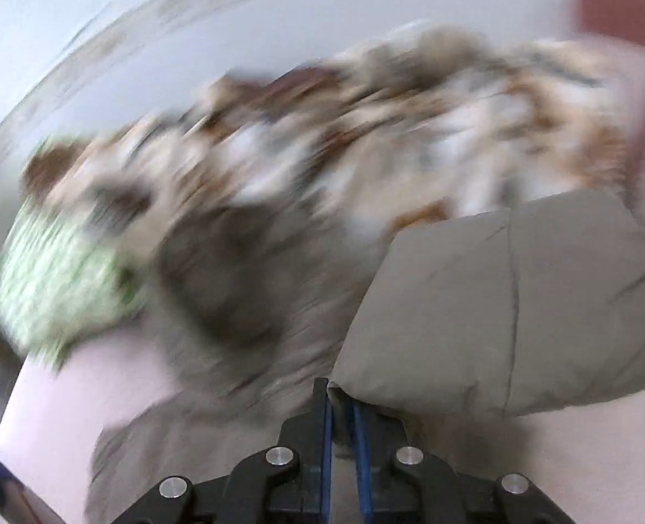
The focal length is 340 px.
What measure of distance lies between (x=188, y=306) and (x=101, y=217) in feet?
0.747

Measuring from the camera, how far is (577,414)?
0.911 feet

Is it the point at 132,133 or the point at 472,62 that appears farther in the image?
the point at 132,133

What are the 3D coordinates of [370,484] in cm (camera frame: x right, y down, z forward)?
(1.1, 5.1, 6.6)

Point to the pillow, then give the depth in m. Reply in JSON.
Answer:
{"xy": [58, 272], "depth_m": 0.467}

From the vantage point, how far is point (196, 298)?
0.420m

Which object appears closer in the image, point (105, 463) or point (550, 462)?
point (550, 462)

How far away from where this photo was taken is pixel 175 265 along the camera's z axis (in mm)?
411

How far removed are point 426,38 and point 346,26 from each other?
0.177 metres

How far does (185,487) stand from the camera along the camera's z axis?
6.0 cm

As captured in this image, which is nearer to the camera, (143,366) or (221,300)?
(221,300)

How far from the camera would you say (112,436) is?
1.208ft

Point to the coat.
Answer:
(509,305)

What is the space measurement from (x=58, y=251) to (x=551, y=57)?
3.107 feet

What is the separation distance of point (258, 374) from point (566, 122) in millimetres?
604

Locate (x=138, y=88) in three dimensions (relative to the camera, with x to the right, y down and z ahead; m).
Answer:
(-0.410, -0.399, 0.616)

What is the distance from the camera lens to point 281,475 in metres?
0.066

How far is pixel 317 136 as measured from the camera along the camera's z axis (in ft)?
1.594

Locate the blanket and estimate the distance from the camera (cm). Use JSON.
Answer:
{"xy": [370, 138], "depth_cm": 48.0}

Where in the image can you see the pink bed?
[620, 472]

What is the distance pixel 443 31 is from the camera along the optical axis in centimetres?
47.3
